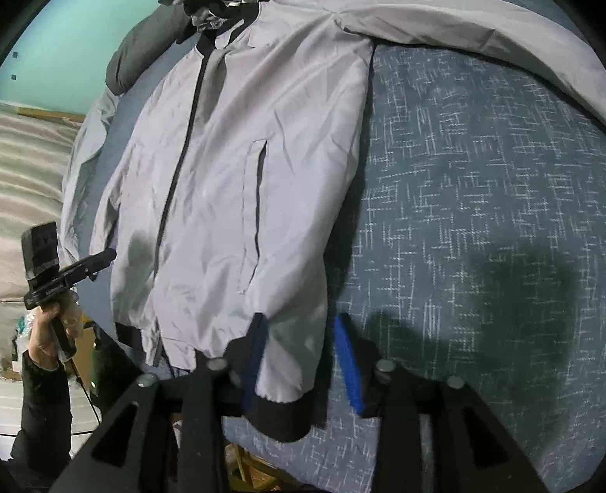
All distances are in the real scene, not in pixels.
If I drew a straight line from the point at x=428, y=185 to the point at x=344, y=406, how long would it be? 15.1 centimeters
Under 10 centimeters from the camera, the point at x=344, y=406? No
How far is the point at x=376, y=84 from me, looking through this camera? 15.3 centimeters
